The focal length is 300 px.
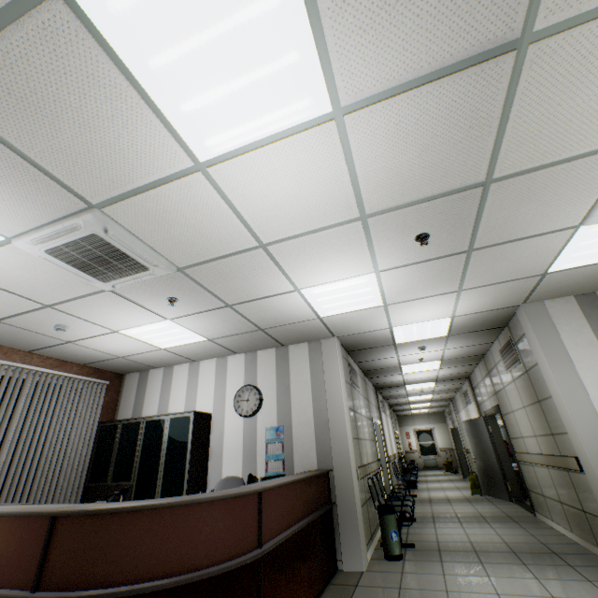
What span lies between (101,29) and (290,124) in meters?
1.02

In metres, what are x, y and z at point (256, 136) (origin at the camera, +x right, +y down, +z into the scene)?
(-0.28, -1.06, 1.95)

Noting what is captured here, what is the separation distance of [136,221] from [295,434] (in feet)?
13.3

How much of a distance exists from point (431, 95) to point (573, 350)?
437cm

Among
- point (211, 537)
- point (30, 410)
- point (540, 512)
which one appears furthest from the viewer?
point (540, 512)

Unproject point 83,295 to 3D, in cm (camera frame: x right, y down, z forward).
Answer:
(-262, -4, 364)

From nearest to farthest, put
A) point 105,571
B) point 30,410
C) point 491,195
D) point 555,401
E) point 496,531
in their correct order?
1. point 105,571
2. point 491,195
3. point 555,401
4. point 30,410
5. point 496,531

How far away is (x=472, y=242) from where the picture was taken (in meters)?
3.15

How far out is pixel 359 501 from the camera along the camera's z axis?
4.48 metres

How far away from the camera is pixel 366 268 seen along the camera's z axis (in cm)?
345

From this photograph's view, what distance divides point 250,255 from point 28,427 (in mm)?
4980

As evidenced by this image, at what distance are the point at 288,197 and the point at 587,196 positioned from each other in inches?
103

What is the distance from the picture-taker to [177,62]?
1.56m

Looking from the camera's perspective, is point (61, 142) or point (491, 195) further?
point (491, 195)

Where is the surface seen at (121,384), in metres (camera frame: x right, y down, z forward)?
(-4.02, 1.94, 6.79)

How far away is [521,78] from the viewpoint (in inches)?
68.1

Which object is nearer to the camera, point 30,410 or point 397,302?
point 397,302

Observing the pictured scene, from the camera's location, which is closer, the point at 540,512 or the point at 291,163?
the point at 291,163

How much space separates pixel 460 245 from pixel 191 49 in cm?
287

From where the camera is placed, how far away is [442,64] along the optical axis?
1.64m

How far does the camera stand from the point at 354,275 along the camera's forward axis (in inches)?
140

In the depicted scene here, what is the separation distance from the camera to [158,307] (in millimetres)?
4016

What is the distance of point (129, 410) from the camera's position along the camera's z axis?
252 inches
